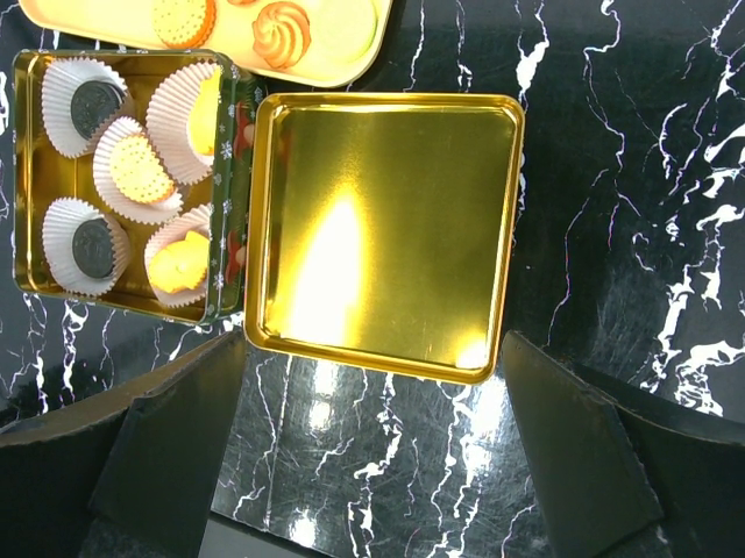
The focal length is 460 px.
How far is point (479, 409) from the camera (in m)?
0.30
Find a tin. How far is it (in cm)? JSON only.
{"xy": [29, 286], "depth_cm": 33.9}
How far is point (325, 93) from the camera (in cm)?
29.1
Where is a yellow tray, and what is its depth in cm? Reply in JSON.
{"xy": [339, 54], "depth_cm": 28.7}
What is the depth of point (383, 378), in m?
0.31
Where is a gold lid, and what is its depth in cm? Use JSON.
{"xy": [391, 226], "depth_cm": 30.0}
